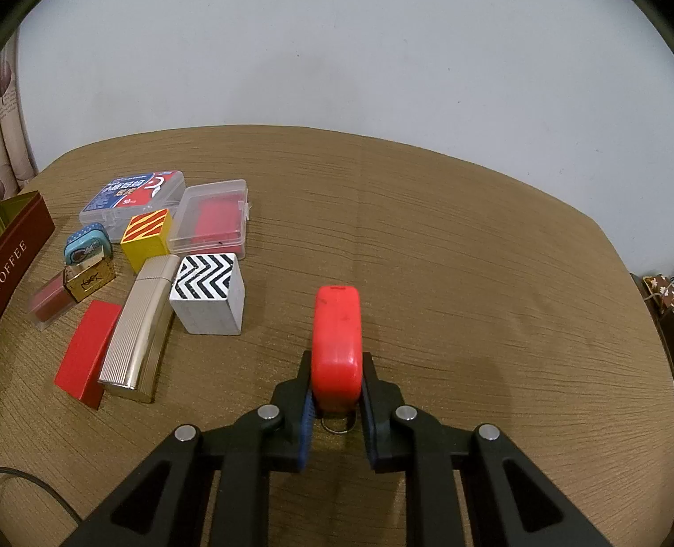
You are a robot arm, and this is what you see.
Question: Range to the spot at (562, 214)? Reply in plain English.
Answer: In this image, the depth of the spot at (562, 214) is roughly 0.307 metres.

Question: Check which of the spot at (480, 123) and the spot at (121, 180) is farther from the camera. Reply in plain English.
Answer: Of the spot at (480, 123) and the spot at (121, 180), the one with the larger depth is the spot at (480, 123).

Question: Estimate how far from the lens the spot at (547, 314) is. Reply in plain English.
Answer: The depth of the spot at (547, 314) is 0.165 metres.

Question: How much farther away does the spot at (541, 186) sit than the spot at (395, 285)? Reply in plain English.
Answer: From the camera, the spot at (541, 186) is more distant than the spot at (395, 285) by 0.182 metres.

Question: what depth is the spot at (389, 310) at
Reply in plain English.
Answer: From the viewpoint of this photo, the spot at (389, 310) is 0.155 metres away.

